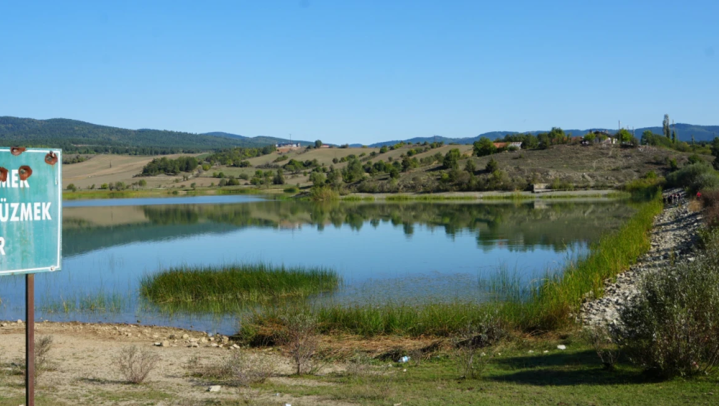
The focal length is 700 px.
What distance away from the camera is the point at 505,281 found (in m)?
16.5

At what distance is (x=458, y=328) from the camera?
12405 mm

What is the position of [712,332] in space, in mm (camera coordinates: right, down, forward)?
(3789, 1389, 7644)

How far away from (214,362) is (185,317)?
604 centimetres

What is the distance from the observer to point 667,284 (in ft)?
27.2

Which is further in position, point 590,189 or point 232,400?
point 590,189

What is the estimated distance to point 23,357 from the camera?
10768 millimetres

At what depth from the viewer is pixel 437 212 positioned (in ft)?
155

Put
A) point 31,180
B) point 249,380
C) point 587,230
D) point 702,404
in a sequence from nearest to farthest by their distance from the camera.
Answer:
1. point 31,180
2. point 702,404
3. point 249,380
4. point 587,230

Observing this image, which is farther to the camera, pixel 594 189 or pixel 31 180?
pixel 594 189

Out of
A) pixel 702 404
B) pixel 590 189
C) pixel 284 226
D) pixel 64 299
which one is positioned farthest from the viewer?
pixel 590 189

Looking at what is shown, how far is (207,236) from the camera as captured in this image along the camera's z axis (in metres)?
34.2

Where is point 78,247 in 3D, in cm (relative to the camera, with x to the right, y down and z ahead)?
(-1222, 191, 3047)

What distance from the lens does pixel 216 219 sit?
4445 centimetres

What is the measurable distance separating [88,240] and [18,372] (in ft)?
81.8

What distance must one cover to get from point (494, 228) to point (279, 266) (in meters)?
15.6

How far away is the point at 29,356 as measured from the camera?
156 inches

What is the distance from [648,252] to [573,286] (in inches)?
389

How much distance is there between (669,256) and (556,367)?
11.8 meters

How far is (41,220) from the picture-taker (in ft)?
13.6

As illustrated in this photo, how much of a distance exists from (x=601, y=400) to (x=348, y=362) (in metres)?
4.32

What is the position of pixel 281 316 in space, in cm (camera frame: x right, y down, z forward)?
(-146, 211, 1315)
